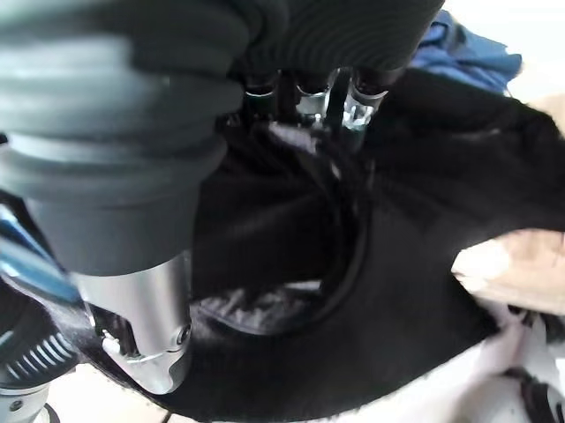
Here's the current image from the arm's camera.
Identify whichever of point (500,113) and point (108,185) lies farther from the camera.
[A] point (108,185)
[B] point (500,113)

B

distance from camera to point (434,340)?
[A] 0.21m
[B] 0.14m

B

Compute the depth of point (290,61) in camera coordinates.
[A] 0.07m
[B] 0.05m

A

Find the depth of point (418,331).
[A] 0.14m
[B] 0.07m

A

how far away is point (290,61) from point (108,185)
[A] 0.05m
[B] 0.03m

A

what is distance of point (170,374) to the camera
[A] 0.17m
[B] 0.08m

B

